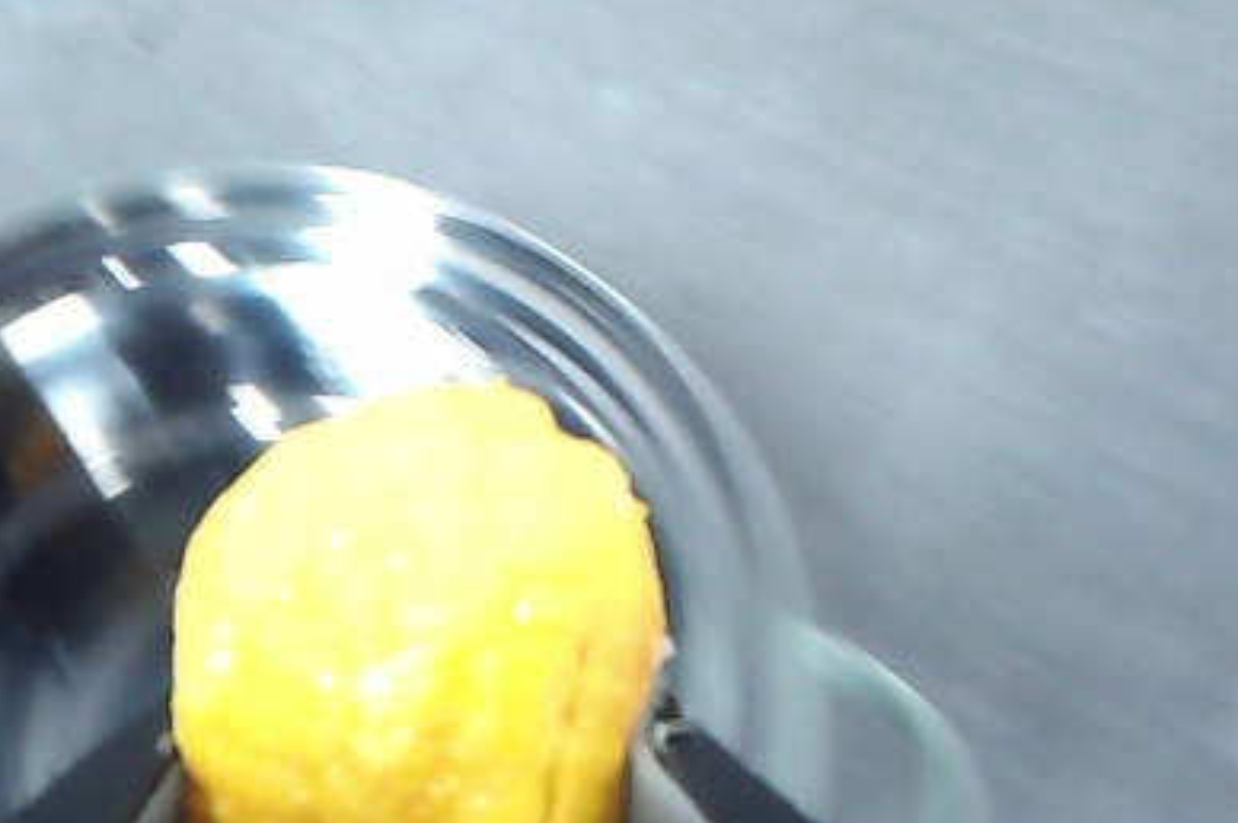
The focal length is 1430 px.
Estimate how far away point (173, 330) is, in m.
0.352
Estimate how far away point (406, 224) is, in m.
0.326
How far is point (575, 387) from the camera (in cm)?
32.7
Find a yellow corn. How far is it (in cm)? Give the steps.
Pixel: (422, 623)
Edges: (190, 792), (620, 813)
Size in the image = √((620 - 190)² + (813 - 792)²) = 431 px
Actual size ≈ 3.6 cm
Depth = focal length · actual size / size in the image = 1430 · 3.6 / 431 = 11.9 cm
